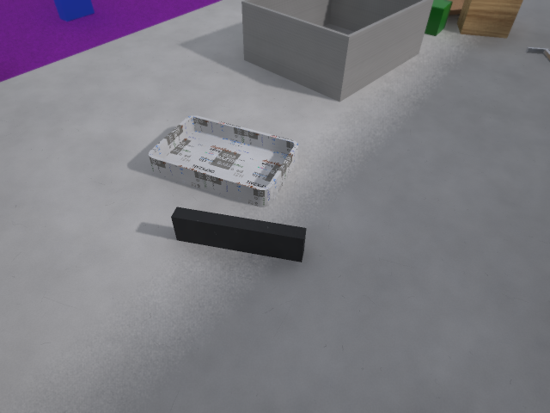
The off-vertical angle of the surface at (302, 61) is 0 degrees.
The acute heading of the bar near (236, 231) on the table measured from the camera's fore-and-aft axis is 79 degrees.
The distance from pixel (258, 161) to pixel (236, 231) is 98 mm.
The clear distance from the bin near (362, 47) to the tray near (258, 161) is 110 mm.
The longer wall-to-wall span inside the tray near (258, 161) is 102 mm.
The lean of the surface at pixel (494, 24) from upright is 0 degrees.
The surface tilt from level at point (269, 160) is 0 degrees.
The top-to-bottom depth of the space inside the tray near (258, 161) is 14 mm.
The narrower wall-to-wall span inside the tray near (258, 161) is 63 mm.
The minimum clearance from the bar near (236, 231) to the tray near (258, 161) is 36 mm.
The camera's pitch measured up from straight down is 46 degrees.
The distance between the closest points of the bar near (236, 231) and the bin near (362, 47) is 209 mm.
